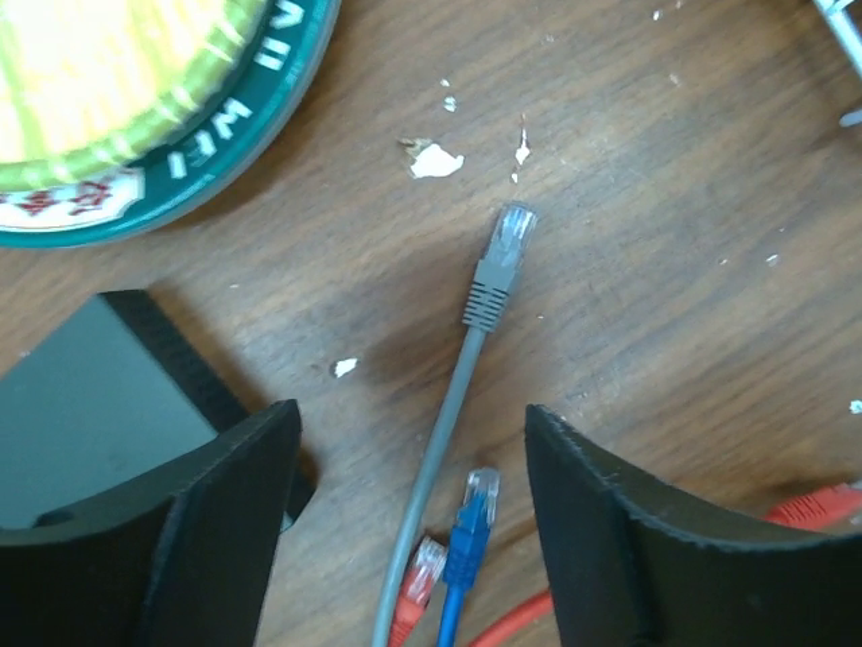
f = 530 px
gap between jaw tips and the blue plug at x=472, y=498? 56 mm.
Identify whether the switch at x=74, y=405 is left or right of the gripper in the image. Left.
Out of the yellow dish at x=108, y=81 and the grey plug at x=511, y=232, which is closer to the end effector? The grey plug.
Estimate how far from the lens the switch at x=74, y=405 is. 174 mm.
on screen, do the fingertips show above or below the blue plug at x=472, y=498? Above.
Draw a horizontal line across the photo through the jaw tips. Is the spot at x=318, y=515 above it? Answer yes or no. No.
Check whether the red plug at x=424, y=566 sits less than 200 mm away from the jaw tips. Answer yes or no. Yes.
